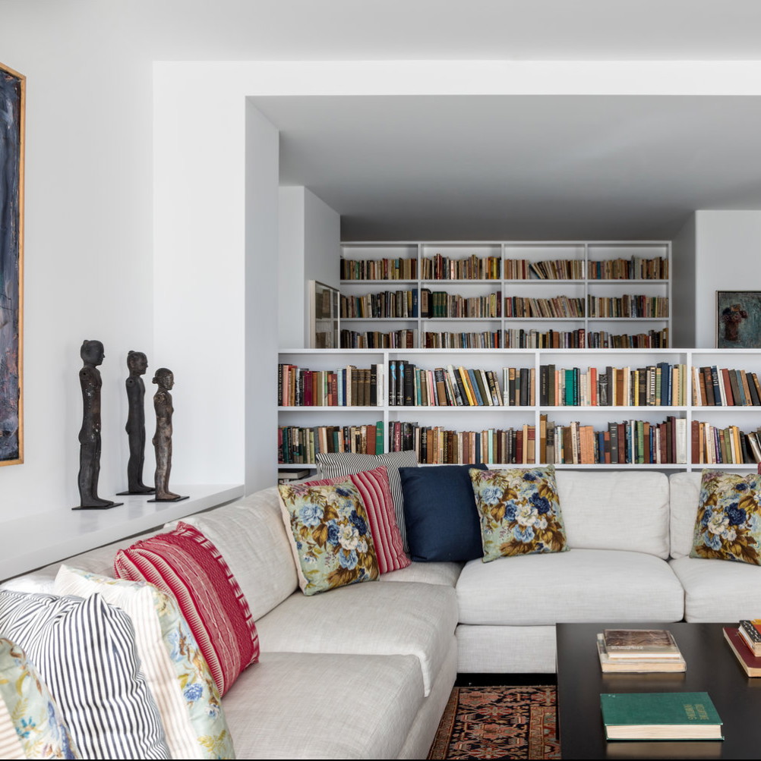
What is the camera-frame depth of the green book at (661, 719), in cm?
185.0
